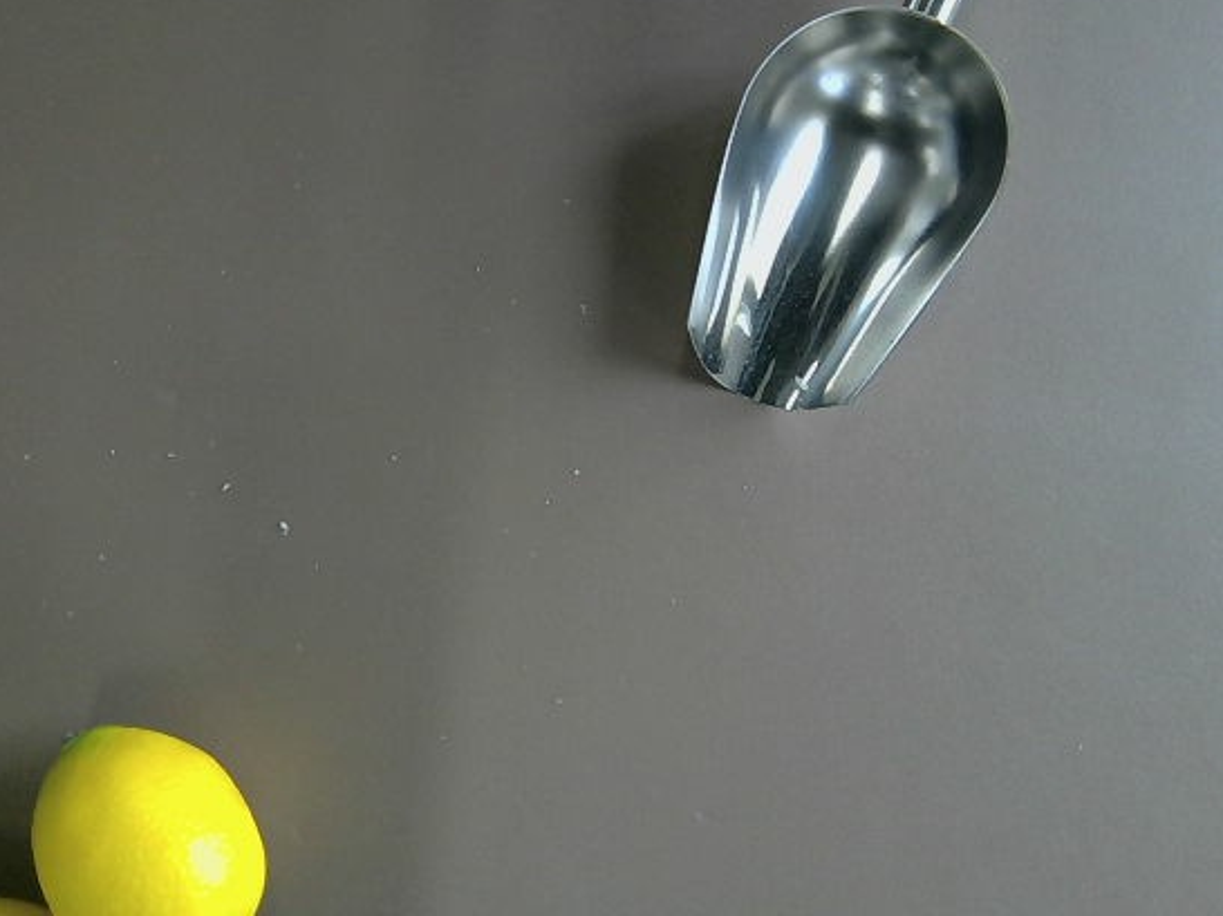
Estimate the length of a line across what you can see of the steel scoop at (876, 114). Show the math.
True span ≈ 9.3 cm
Edges: (755, 74), (1004, 157)
Span in pixels = √((1004 - 755)² + (157 - 74)²) = 262 px
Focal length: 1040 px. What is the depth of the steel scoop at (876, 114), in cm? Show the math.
Depth = focal length · true span / span in pixels = 1040 · 9.3 / 262 = 36.9 cm
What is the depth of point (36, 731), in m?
0.392
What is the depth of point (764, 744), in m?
0.398
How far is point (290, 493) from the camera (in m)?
0.400
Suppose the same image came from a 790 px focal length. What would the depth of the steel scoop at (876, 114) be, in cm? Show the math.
Depth = focal length · true span / span in pixels = 790 · 9.3 / 262 = 28.0 cm
